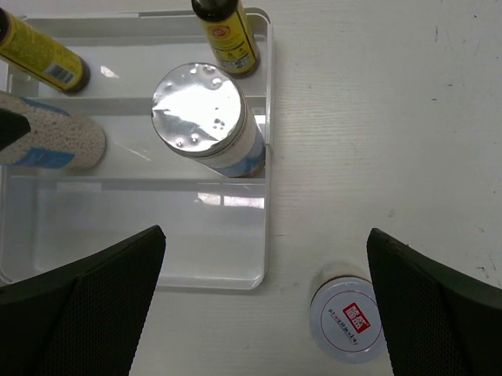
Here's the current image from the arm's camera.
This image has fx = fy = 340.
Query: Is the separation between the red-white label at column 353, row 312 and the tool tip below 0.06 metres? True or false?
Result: False.
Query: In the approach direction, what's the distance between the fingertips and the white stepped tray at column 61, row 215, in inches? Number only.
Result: 5.3
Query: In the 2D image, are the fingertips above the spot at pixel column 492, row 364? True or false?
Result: True.
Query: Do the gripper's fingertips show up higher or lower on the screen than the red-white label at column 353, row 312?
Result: Higher.
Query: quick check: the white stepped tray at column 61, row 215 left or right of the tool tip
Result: left
